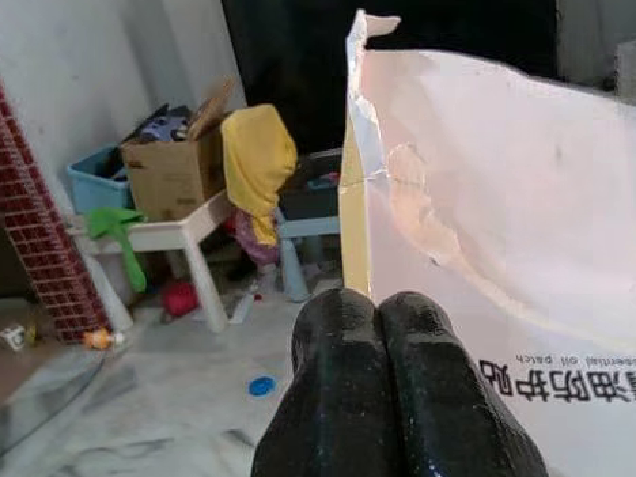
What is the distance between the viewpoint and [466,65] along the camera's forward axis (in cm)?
16.8

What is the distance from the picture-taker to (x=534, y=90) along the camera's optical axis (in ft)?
0.56

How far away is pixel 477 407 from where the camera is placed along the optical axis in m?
0.06

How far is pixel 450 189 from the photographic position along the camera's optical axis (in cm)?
14.9

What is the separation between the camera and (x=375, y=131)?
0.474 ft

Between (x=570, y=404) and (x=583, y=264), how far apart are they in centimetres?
5.1

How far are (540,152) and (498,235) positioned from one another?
1.38 inches

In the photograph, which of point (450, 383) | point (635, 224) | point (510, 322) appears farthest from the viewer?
point (635, 224)

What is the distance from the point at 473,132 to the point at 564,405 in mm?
82

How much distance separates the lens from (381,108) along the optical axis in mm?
154

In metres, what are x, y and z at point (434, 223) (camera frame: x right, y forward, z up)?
(0.030, 0.140, 0.004)

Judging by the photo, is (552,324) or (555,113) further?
(555,113)

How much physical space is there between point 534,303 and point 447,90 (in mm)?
68

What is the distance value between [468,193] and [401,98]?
3.3 centimetres

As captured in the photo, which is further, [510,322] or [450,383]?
[510,322]

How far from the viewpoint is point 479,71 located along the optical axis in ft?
0.55

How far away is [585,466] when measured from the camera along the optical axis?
0.329 feet

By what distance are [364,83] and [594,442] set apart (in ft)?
0.35

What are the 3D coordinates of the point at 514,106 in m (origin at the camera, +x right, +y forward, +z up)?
(0.060, 0.168, 0.040)

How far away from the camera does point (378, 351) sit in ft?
0.24

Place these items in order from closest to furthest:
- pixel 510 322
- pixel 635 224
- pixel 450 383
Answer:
pixel 450 383, pixel 510 322, pixel 635 224

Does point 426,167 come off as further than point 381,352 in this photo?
Yes

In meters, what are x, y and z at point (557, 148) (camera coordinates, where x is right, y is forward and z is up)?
(0.073, 0.166, 0.027)
